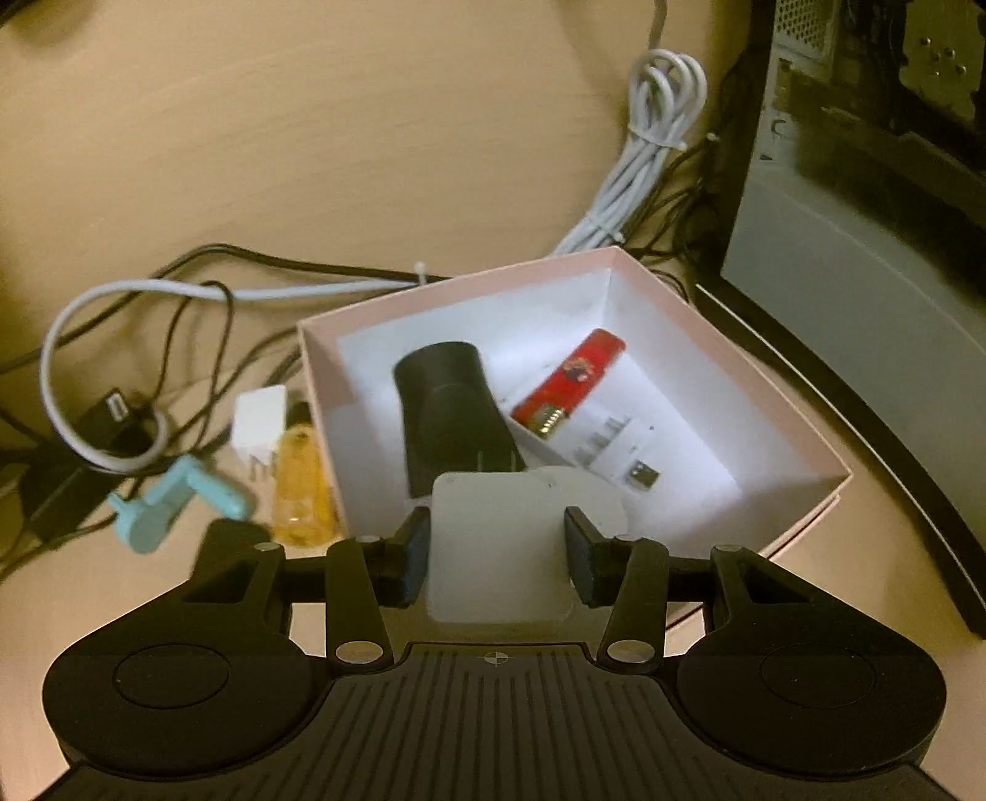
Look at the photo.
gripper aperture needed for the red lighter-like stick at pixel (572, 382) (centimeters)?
about 2.3 centimeters
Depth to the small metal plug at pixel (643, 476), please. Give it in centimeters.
about 22.4 centimeters
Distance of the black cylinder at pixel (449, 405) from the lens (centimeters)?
about 21.6 centimeters
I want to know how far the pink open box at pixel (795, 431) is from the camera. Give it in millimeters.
about 176 millimeters
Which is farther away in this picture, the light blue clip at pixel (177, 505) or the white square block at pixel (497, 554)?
the light blue clip
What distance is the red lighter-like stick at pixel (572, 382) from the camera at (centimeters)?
about 25.0 centimeters
